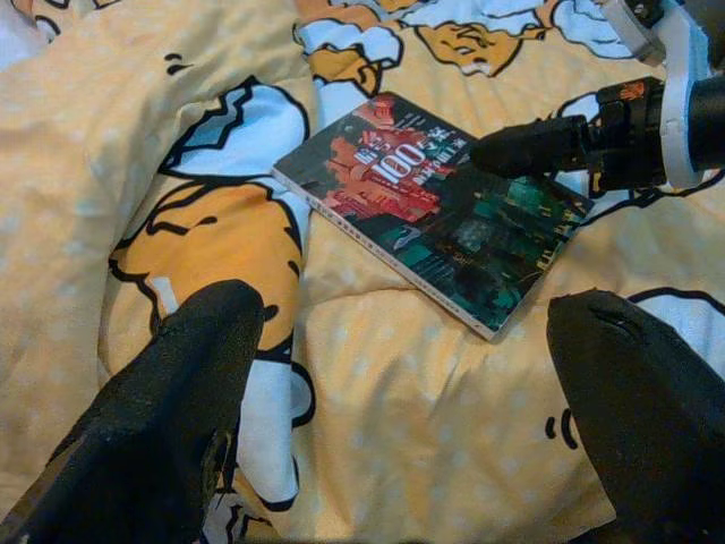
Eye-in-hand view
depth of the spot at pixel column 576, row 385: 9.0 cm
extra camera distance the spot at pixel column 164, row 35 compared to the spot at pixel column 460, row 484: 6.5 cm
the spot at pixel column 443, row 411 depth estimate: 28.3 cm
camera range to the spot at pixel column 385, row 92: 40.7 cm
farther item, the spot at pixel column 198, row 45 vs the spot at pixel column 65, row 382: the spot at pixel column 198, row 45
